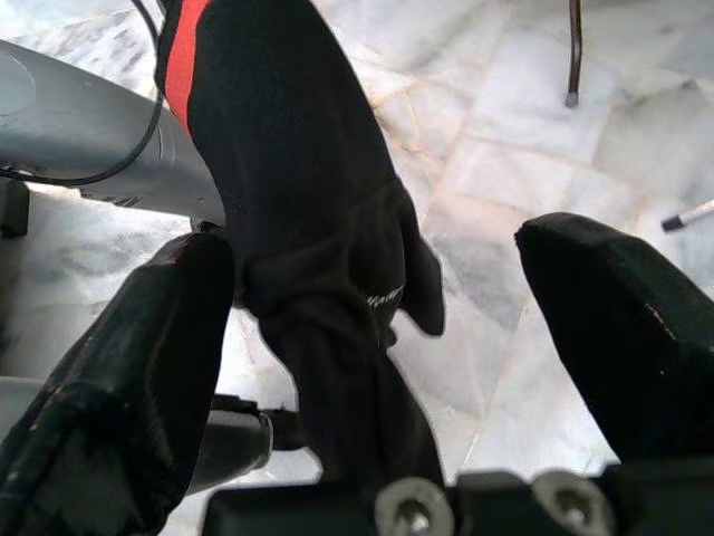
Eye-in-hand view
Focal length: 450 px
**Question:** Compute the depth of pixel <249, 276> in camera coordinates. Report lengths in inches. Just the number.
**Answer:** 5.1

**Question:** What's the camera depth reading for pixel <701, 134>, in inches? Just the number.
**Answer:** 32.3

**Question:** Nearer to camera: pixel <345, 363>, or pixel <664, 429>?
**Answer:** pixel <664, 429>

